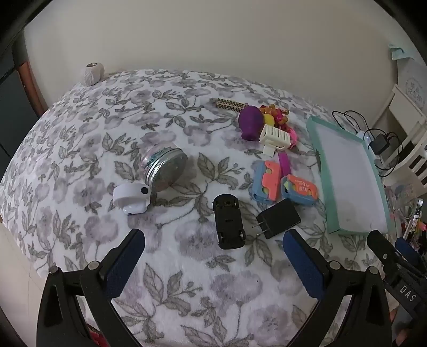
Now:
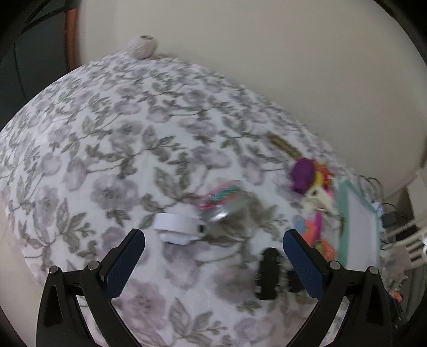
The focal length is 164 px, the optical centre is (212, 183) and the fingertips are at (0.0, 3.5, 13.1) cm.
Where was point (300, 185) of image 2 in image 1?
[248, 131]
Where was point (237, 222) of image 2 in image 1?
[188, 181]
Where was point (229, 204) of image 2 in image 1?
[160, 160]
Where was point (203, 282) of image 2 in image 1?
[166, 242]
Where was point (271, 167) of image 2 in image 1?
[218, 126]
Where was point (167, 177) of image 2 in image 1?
[124, 165]
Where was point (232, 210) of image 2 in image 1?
[163, 164]
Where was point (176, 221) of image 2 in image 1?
[125, 189]
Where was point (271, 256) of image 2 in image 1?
[227, 202]
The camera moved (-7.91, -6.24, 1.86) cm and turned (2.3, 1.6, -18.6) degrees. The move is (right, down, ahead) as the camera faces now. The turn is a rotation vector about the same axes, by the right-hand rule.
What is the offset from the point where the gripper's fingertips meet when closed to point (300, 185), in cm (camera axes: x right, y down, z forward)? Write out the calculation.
In image 1: (248, 131)
Lens distortion: too large to triangulate
Depth ≈ 27.0 cm
Right of the camera ≈ 16.1 cm
Down from the camera ≈ 0.4 cm
From the fingertips = (right, down, depth) - fingertips = (16.1, 0.4, 27.0) - (0.0, 3.5, 13.1) = (16.1, -3.1, 13.9) cm
If I closed now, would that point be between the fingertips? no
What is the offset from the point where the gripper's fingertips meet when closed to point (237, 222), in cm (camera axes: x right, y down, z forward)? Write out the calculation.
In image 1: (188, 181)
Lens distortion: small
Corrected for the turn = (188, 181) rotated by (-2.3, -1.6, 18.6) degrees = (184, 179)
Shift in x = 184 - 237 = -53 px
Pixels from centre = 184 - 212 = -28 px
Depth = (focal length × move right - pixels from centre × move ahead) / shift = (164 × (-7.91) - (-28) × 1.86) / (-53) = (-1297.24 - (-52.08)) / (-53) = -1245.16 / (-53) = 23.5 cm
Right of the camera ≈ 3.6 cm
Down from the camera ≈ 5.8 cm
From the fingertips = (right, down, depth) - fingertips = (3.6, 5.8, 23.5) - (0.0, 3.5, 13.1) = (3.6, 2.3, 10.4) cm
If I closed now, would that point be between the fingertips? no
